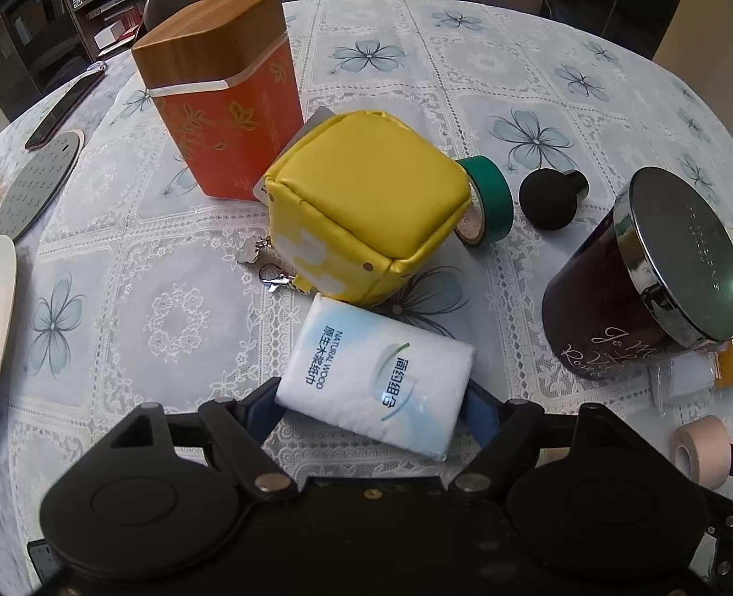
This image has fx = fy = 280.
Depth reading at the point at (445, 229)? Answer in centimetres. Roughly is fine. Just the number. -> 9
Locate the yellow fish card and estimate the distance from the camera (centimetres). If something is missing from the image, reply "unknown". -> unknown
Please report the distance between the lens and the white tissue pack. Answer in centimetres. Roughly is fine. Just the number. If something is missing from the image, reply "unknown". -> 10
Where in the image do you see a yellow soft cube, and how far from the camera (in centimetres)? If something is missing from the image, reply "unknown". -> (367, 209), 9 centimetres
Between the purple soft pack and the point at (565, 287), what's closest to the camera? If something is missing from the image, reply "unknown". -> unknown
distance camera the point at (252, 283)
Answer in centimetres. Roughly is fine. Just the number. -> 14
